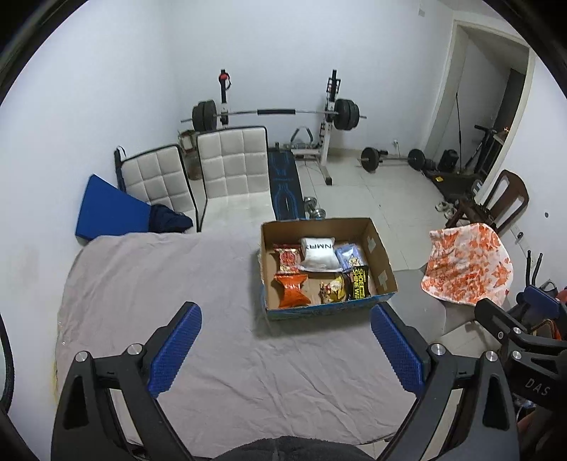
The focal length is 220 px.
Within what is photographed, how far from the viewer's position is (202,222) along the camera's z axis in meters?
1.173

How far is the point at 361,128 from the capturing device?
2.192m

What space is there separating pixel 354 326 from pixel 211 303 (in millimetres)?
405

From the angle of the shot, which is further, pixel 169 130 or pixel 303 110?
pixel 303 110

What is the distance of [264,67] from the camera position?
152.4 centimetres

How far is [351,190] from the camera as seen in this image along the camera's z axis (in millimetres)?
2064

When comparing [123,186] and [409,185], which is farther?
[409,185]

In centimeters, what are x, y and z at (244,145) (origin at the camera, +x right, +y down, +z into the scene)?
(-22.2, -53.1, 111.1)

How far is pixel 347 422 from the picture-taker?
0.372 metres

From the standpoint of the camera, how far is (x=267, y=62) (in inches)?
58.48

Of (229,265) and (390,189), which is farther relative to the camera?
(390,189)

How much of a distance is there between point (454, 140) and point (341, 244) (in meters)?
3.166

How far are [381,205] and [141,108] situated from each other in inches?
86.46

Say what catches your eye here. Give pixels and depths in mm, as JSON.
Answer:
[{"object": "white pouch", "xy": [318, 254], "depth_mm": 612}, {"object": "open cardboard box", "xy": [384, 262], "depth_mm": 561}, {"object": "red packet", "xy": [287, 259], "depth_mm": 622}, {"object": "yellow packet", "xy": [333, 289], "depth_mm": 553}, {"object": "grey cloth", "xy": [159, 283], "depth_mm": 594}, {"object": "blue packet", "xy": [349, 255], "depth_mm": 639}]

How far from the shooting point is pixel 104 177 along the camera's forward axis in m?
0.788

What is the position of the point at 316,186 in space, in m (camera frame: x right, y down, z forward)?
(0.316, -0.539, 2.075)

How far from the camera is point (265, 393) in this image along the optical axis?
16.89 inches

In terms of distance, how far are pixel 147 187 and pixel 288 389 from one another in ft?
3.946
